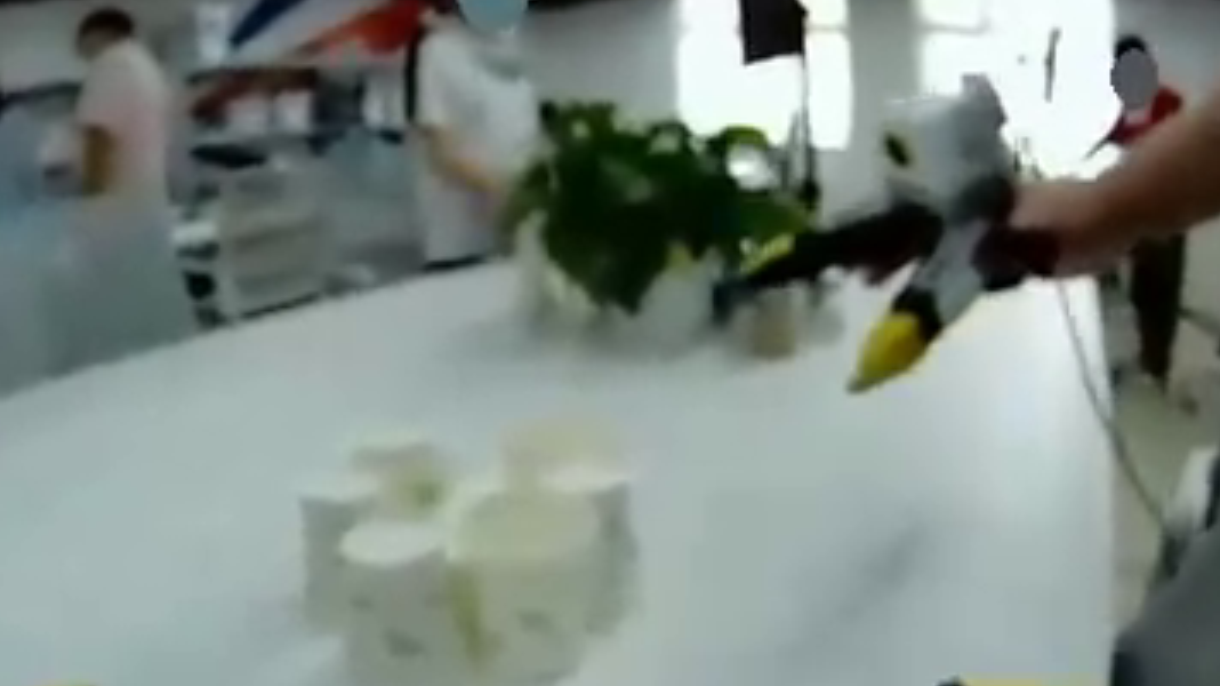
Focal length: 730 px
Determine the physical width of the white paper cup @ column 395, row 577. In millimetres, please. 60 millimetres
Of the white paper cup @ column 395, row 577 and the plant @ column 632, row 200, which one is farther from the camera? The plant
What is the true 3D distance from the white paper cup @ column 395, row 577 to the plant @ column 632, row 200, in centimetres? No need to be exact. 58 centimetres
